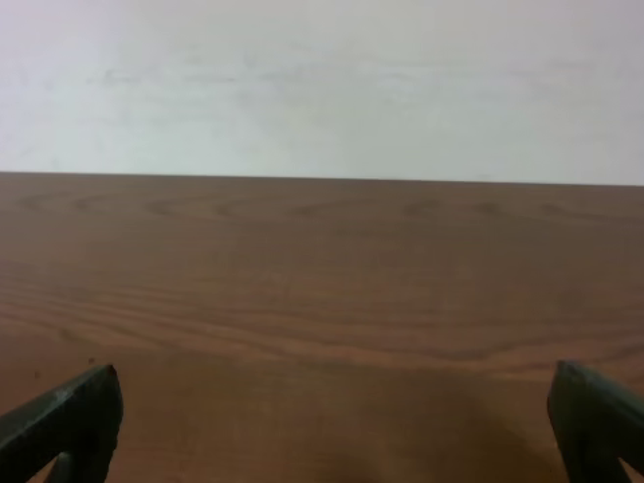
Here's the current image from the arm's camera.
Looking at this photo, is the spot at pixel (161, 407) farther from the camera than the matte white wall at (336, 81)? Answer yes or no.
No
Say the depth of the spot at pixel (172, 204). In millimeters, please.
Roughly 576 mm
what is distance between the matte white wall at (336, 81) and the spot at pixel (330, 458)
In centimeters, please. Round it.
Roughly 45 cm
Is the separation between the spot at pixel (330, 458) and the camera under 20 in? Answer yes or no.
Yes
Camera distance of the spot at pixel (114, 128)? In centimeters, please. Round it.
Roughly 65 cm
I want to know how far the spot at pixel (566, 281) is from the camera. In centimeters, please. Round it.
Roughly 40 cm
